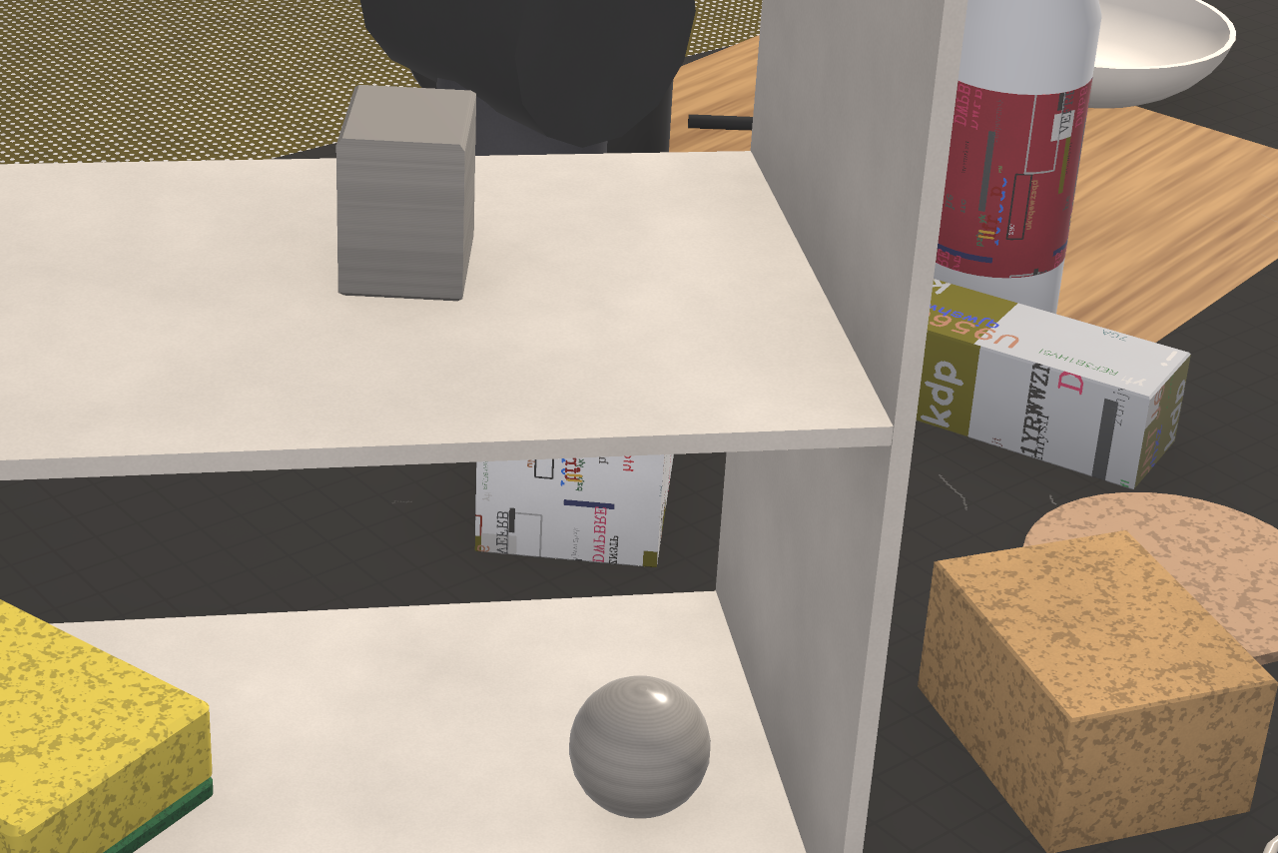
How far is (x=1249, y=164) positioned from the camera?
112.5 centimetres

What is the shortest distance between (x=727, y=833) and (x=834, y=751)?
0.057 m

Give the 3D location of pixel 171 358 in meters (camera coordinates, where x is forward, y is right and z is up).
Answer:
(0.565, -0.112, 0.016)

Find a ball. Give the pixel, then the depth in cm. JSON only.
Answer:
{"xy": [639, 746], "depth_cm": 64.4}

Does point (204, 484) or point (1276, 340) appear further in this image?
point (1276, 340)

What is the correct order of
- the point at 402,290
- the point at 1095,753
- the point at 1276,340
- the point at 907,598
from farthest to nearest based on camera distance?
the point at 1276,340
the point at 907,598
the point at 1095,753
the point at 402,290

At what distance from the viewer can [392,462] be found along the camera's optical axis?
1.761 ft

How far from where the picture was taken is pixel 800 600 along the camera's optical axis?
2.145 ft

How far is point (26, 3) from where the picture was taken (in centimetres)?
372.0

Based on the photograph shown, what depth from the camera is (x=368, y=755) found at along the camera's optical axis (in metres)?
0.686

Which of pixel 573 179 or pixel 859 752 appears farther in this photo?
pixel 573 179

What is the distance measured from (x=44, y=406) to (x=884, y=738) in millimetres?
290

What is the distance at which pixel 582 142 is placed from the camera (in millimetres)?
902

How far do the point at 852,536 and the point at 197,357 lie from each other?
168 mm

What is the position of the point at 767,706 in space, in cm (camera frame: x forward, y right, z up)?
(70.1, 3.8, -8.3)

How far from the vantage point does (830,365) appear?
22.81 inches

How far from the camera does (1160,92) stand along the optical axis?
45.20 inches

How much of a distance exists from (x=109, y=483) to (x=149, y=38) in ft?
9.564
